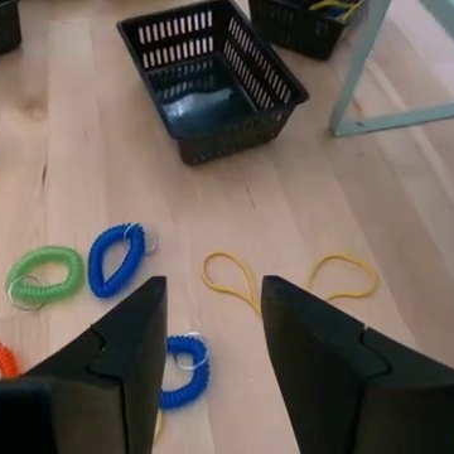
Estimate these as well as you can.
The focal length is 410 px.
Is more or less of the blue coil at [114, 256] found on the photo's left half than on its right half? more
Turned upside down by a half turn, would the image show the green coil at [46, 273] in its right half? yes
